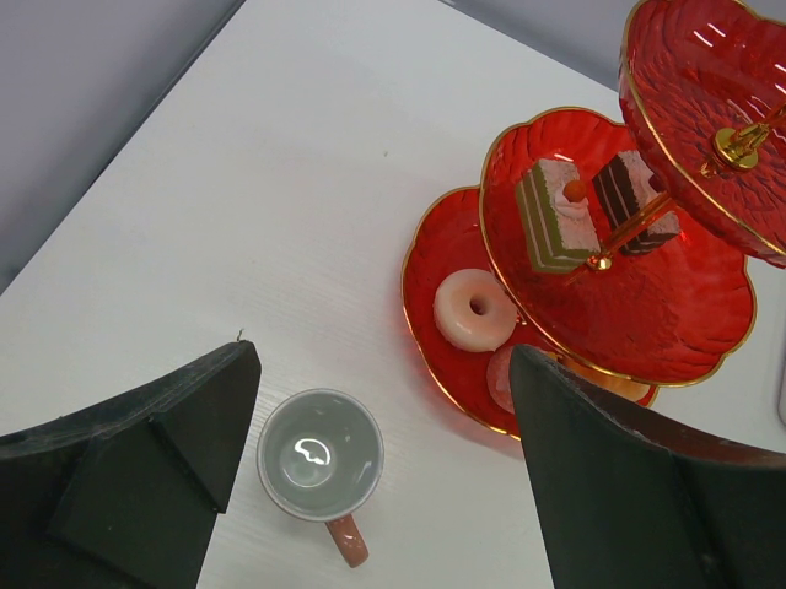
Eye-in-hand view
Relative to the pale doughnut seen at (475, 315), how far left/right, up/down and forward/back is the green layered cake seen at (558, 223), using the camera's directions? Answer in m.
0.033 right; 0.058 up; 0.097 back
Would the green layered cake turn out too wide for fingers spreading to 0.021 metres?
yep
